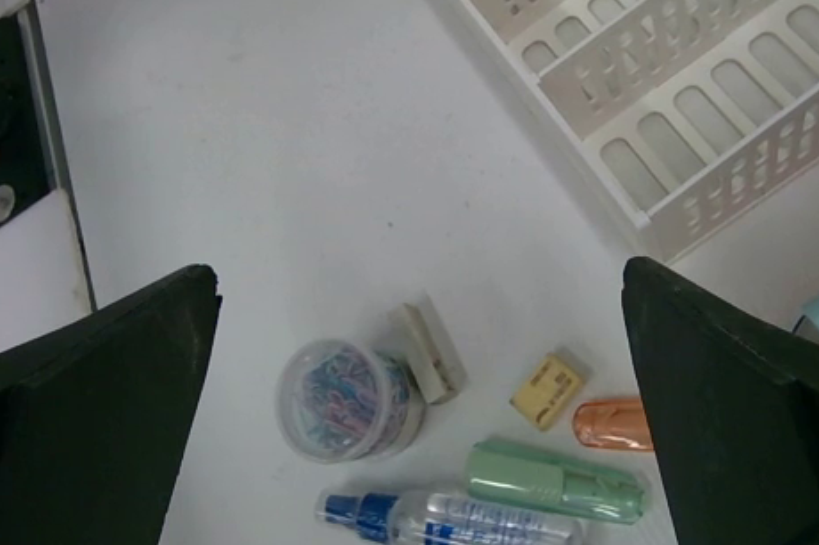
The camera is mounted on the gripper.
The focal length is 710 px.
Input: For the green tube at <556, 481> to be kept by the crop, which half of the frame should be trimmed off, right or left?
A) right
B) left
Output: B
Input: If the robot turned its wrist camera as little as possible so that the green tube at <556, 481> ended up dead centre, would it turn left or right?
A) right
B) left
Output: A
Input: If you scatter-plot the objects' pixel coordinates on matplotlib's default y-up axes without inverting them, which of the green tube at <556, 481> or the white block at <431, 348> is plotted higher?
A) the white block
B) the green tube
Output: B
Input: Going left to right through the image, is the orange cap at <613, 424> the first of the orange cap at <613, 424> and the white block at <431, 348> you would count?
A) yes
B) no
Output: B
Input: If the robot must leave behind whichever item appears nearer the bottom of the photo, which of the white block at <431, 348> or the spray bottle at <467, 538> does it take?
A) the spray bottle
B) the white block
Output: B
